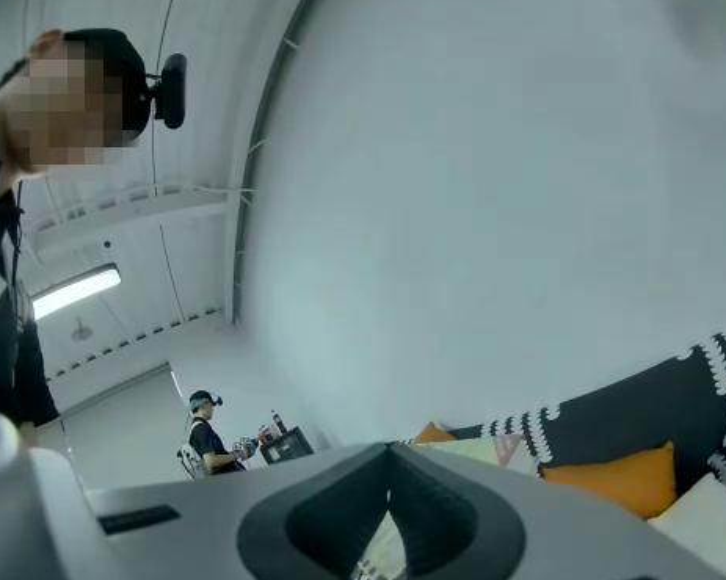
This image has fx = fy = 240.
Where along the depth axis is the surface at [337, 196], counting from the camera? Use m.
Roughly 1.100 m.
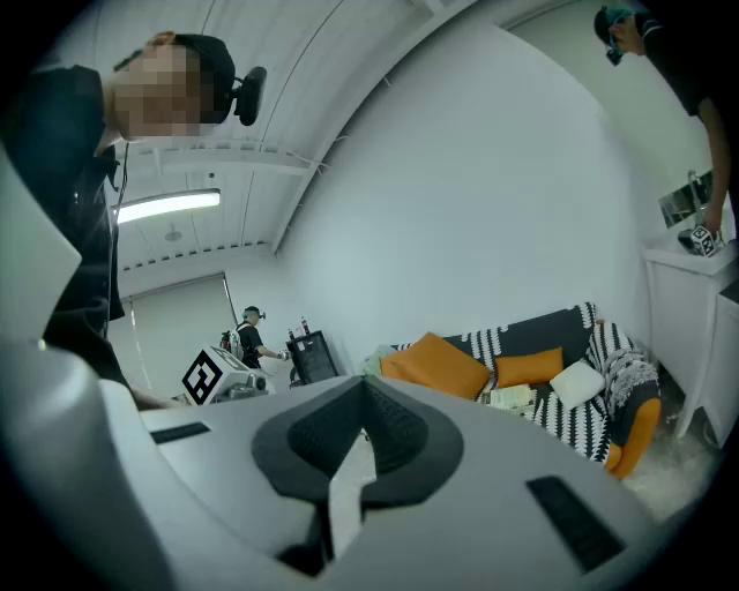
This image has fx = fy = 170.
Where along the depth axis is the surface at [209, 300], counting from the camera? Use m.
Roughly 2.464 m.
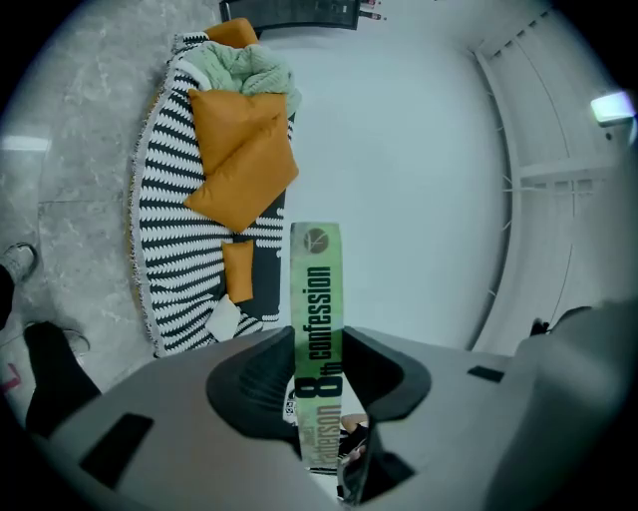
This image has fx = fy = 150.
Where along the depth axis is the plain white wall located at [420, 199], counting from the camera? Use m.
Roughly 0.934 m.
